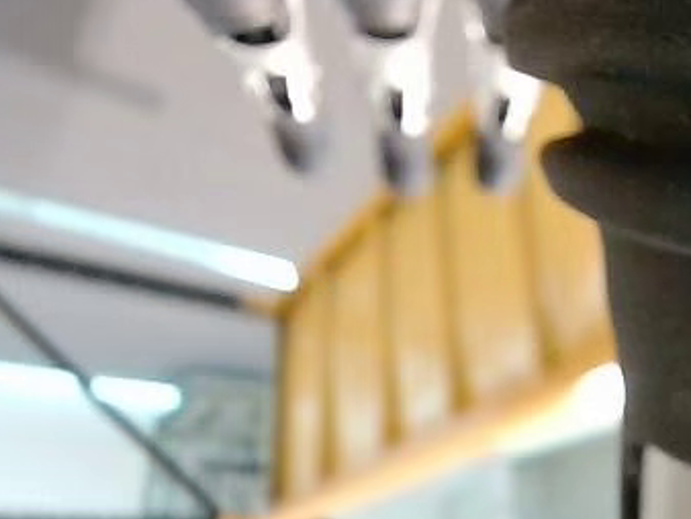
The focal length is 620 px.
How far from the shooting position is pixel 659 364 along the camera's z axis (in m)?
0.071

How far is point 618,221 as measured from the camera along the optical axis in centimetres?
6.5

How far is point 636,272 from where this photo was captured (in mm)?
71

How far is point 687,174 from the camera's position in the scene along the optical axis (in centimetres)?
5.8

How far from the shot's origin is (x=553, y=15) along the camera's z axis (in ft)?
0.218

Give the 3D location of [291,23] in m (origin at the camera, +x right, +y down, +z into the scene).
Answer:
(-0.010, -0.045, 0.125)

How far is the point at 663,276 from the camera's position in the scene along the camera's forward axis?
6.7 cm

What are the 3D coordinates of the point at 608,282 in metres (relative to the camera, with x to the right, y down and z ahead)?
(0.035, 0.003, 0.079)

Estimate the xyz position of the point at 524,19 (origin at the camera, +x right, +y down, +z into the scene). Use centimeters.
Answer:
(2.1, -2.7, 7.1)

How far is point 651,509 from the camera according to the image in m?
0.078

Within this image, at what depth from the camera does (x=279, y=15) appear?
0.118 m

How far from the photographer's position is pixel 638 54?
2.30 inches
